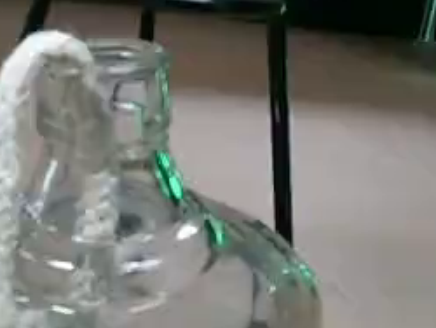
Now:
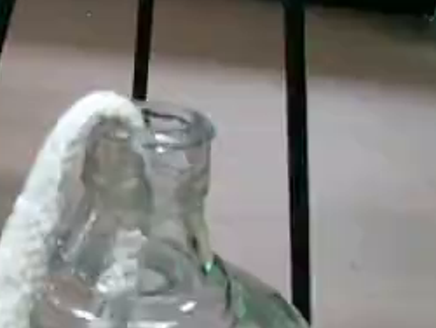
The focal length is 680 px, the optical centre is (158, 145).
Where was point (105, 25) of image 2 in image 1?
hidden
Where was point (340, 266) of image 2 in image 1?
[325, 289]
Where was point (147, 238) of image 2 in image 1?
moved
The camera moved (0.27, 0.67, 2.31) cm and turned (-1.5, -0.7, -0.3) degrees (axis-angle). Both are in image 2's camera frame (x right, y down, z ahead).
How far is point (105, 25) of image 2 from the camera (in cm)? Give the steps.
Same point in image 1: hidden, so can't triangulate
Depth by eye ≈ 81.8 cm
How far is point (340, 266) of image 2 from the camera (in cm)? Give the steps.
Same point in image 1: (325, 289)
Lens distortion: small
Without the rotation = (325, 289) rotated by (1.5, 0.7, 0.3) degrees = (332, 272)
Disparity in x = 332 - 340 = -8 px, too small to triangulate
Depth by eye ≈ 28.2 cm
